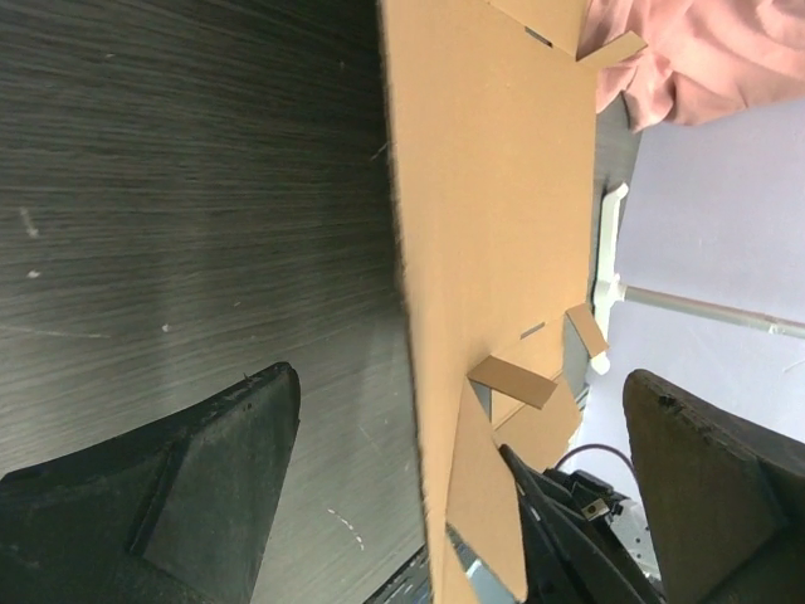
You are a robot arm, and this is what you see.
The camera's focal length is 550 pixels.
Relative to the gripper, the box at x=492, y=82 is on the right.
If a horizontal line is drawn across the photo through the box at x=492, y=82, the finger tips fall below it.
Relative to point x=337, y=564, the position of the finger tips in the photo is higher.
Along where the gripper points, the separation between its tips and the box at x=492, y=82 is 29.1 centimetres.
